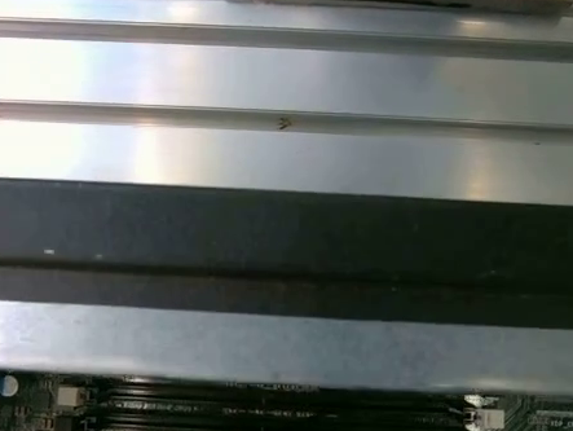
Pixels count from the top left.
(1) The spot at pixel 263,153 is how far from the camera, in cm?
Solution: 23.8 cm
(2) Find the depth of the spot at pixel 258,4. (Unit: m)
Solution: 0.247 m
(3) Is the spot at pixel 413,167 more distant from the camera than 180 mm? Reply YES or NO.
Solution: YES
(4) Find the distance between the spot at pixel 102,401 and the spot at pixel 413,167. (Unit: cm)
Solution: 16.4 cm
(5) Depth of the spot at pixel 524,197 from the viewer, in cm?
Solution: 23.5 cm
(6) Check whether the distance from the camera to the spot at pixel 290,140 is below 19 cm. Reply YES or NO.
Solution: NO
